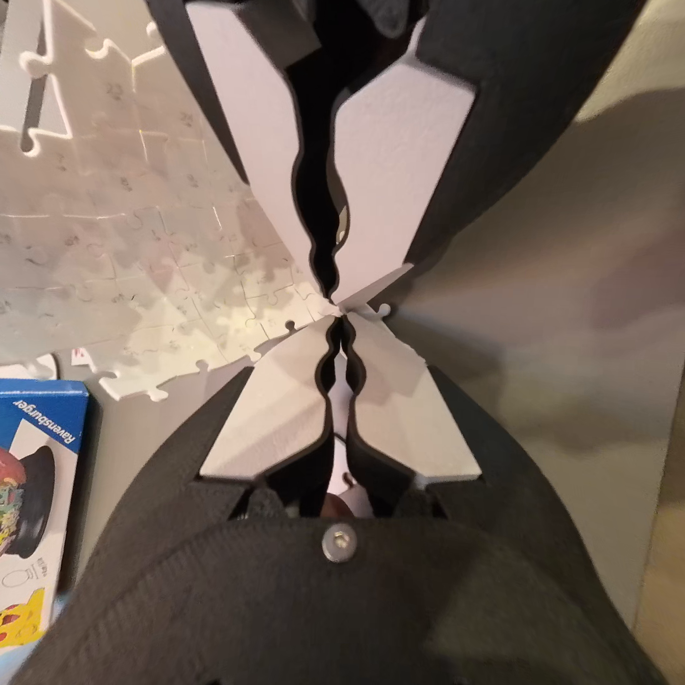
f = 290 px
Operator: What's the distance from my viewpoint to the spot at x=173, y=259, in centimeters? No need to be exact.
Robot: 12 centimeters
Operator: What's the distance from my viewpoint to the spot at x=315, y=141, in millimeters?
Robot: 71 millimeters
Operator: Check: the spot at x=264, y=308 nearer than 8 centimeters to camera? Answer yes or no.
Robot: No
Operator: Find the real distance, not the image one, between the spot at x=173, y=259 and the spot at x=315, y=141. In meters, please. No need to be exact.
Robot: 0.08 meters
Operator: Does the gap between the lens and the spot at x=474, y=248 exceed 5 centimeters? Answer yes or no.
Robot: Yes
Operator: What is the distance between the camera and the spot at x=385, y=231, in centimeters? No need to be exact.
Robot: 7 centimeters
